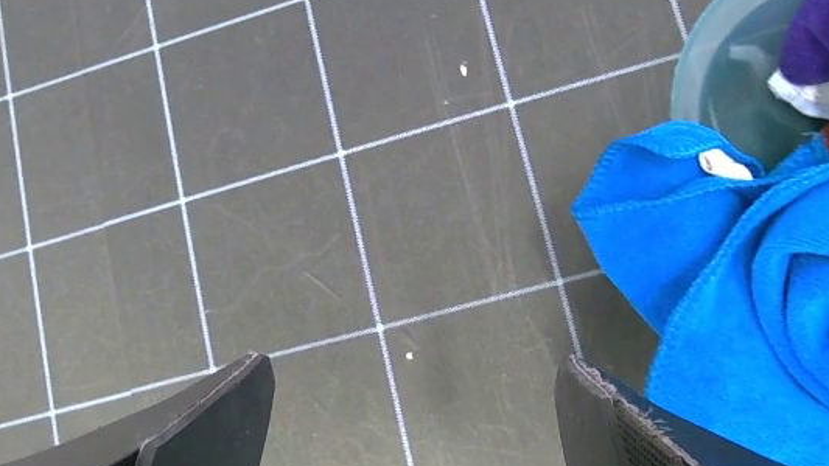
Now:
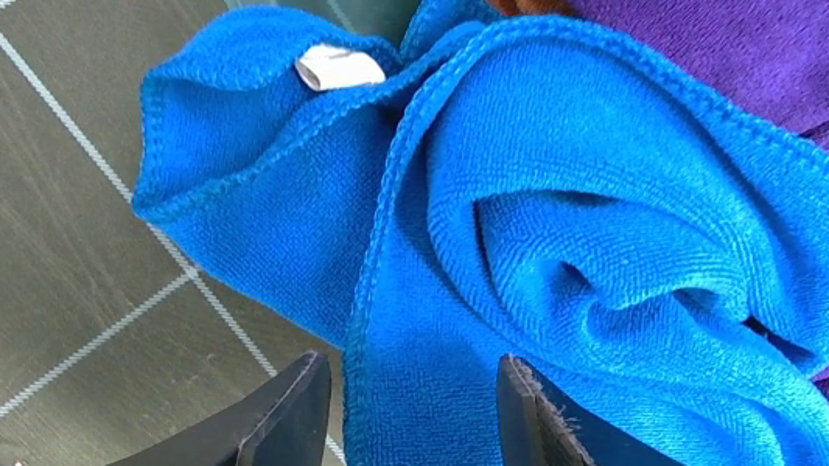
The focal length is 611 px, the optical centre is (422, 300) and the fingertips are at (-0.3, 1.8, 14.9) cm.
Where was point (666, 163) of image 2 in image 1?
out of view
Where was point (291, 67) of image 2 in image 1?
[697, 158]
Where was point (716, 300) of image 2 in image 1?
out of view
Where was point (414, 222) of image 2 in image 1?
[742, 265]
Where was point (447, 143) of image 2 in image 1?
[784, 220]
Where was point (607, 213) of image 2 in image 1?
out of view
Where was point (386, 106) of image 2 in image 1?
[746, 196]
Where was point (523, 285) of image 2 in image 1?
[807, 319]
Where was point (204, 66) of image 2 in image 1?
[653, 141]
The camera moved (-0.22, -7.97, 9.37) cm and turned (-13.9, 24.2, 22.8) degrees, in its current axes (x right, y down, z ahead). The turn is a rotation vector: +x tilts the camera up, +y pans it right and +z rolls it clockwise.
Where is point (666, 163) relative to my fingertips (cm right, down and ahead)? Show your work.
Match in image 1: out of view, so can't triangulate
Depth by eye ~ 14.3 cm
Right of the camera = (x - centre x) * depth / focal length = (666 - 422) * 14.3 / 611 = 5.7 cm
Down from the camera = (y - centre y) * depth / focal length = (163 - 300) * 14.3 / 611 = -3.2 cm
From the fingertips = (right, down, depth) - fingertips = (5.7, -3.2, 14.3) - (-0.3, 1.8, 14.9) = (6.0, -5.0, -0.6) cm
Would the fingertips close on that exact spot? no
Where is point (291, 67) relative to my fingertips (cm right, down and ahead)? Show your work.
Match in image 1: (697, 158)
Lens distortion: small
Corrected for the turn = (697, 158) rotated by (13.9, -24.2, -22.8) degrees = (334, -42)
Parallax in y = -42 - 67 = -109 px
Pixels from centre = -42 - 300 = -342 px
Depth = (focal length * move down - pixels from centre * move ahead) / parallax = (611 * (-7.97) - (-342) * 9.37) / (-109) = (-4869.67 - (-3204.54)) / (-109) = -1665.13 / (-109) = 15.3 cm
Right of the camera = (x - centre x) * depth / focal length = (291 - 422) * 15.3 / 611 = -3.3 cm
Down from the camera = (y - centre y) * depth / focal length = (67 - 300) * 15.3 / 611 = -5.8 cm
From the fingertips = (right, down, depth) - fingertips = (-3.3, -5.8, 15.3) - (-0.3, 1.8, 14.9) = (-3.0, -7.6, 0.4) cm
Would the fingertips close on that exact spot? no
